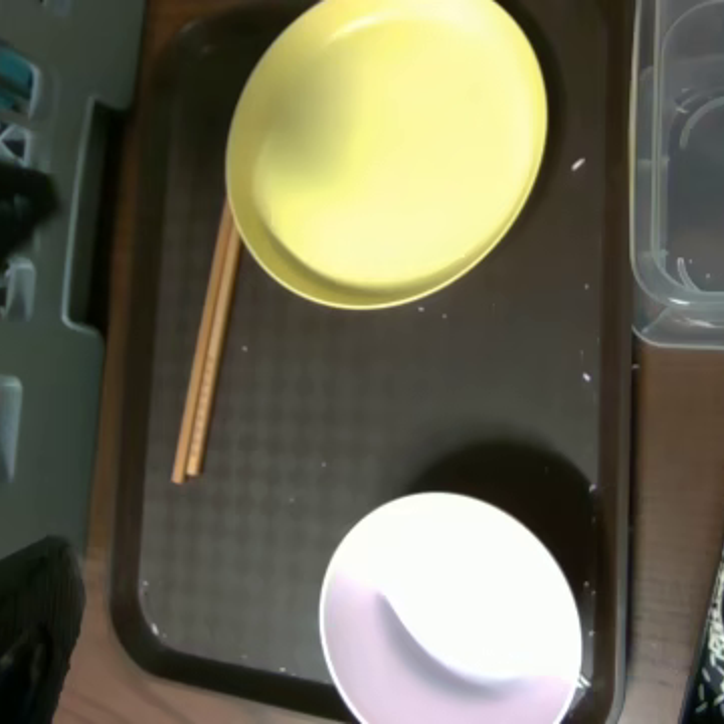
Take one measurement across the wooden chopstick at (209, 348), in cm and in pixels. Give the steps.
Real size ≈ 15.8 cm
Opposite edges: (184, 480), (233, 223)
Size in the image = √((233 - 184)² + (480 - 223)²) = 262 px
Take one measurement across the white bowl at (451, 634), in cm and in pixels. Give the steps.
Real size ≈ 11.7 cm
Opposite edges: (320, 608), (576, 608)
Size in the image = 576 - 320 = 256 px
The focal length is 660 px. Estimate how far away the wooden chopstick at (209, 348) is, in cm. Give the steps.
Distance from the camera = focal length × real size / size in the image = 660 × 15.8 / 262 = 39.8 cm
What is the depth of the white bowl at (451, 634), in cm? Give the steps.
Distance from the camera = focal length × real size / size in the image = 660 × 11.7 / 256 = 30.2 cm
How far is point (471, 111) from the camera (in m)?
0.349
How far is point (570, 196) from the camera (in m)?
0.329
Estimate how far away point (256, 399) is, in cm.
38.3
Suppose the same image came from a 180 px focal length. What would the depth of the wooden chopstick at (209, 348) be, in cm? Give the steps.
Distance from the camera = focal length × real size / size in the image = 180 × 15.8 / 262 = 10.9 cm
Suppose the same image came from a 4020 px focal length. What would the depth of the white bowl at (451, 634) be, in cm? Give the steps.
Distance from the camera = focal length × real size / size in the image = 4020 × 11.7 / 256 = 183.7 cm
